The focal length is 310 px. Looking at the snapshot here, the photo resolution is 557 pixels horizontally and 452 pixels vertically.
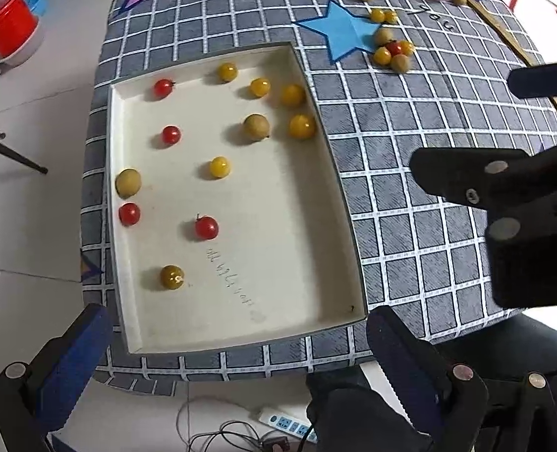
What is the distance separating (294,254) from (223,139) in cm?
13.7

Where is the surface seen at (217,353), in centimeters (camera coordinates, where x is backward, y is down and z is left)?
(-26.3, 11.9, 5.4)

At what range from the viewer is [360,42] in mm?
337

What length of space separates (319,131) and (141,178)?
187 mm

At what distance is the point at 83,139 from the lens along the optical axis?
2.977 feet

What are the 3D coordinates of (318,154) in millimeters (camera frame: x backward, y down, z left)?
(-296, -71, -41)

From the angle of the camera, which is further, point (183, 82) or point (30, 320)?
point (30, 320)

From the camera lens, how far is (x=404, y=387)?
0.267 ft

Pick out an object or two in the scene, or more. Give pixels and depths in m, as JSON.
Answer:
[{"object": "tray", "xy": [284, 276], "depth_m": 0.277}]

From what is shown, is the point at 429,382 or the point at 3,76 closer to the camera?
the point at 429,382

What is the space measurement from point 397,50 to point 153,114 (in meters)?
0.308

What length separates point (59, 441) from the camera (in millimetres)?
682

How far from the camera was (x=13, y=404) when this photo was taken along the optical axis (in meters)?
0.046

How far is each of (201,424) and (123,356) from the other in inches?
26.27

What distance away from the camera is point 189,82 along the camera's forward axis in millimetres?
318

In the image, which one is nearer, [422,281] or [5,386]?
[5,386]

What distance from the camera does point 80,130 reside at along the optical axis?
914 millimetres

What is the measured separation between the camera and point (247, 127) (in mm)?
285
